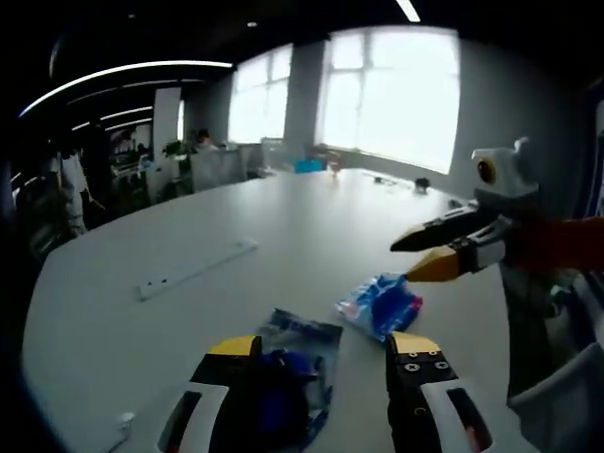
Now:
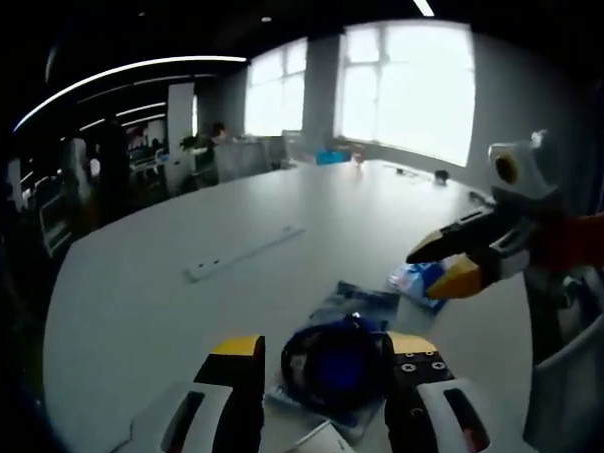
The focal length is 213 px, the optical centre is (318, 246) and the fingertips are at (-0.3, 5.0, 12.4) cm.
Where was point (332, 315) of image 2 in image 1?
[264, 347]
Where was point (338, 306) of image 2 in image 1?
[271, 337]
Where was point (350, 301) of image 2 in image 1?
[284, 332]
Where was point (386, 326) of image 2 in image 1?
[321, 363]
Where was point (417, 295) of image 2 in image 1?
[365, 325]
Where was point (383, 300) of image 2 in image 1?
[322, 332]
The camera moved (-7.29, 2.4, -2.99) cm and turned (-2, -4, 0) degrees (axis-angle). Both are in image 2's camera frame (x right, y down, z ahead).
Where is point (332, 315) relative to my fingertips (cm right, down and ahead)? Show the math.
In image 1: (264, 347)
Lens distortion: too large to triangulate
Estimated depth: about 28.2 cm
Right of the camera: about 2.0 cm
Down from the camera: about 9.6 cm
From the fingertips = (right, down, depth) - fingertips = (2.0, 9.6, 28.2) - (-0.3, 5.0, 12.4) = (2.3, 4.6, 15.8) cm
Between the fingers? no
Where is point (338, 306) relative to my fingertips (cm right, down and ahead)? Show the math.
In image 1: (271, 337)
Lens distortion: too large to triangulate
Estimated depth: about 29.7 cm
Right of the camera: about 2.9 cm
Down from the camera: about 8.7 cm
From the fingertips = (right, down, depth) - fingertips = (2.9, 8.7, 29.7) - (-0.3, 5.0, 12.4) = (3.2, 3.7, 17.3) cm
Between the fingers? no
